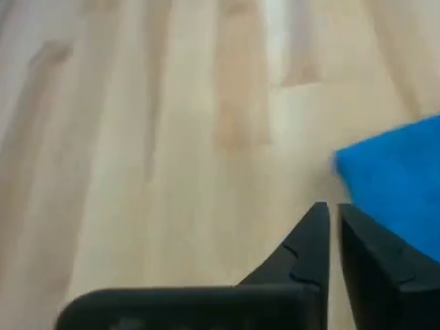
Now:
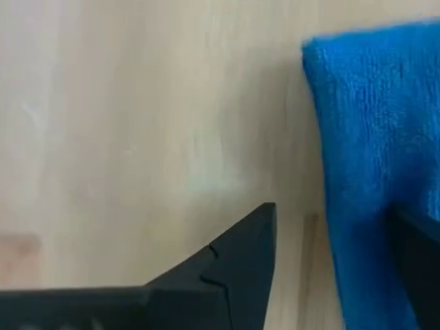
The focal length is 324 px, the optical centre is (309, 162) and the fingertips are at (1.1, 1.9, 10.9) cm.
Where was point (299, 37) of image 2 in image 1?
[325, 153]
